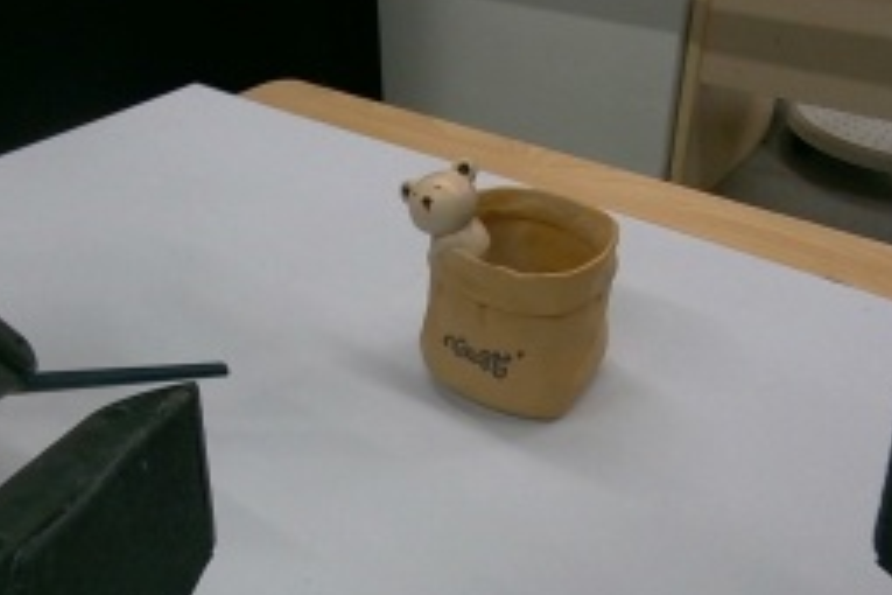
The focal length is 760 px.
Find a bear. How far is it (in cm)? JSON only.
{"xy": [442, 194], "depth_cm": 28.8}
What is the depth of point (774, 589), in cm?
26.5
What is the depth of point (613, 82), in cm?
153.8
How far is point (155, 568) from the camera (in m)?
0.078
